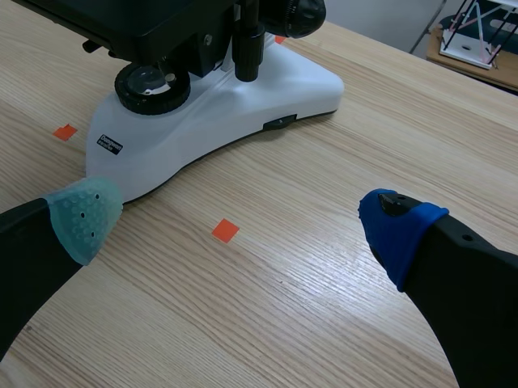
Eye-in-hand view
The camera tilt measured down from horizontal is 59°.
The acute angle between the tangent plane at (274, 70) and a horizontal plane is 13°.
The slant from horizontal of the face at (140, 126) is 29°.
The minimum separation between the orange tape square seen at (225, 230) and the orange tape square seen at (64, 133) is 195 mm.
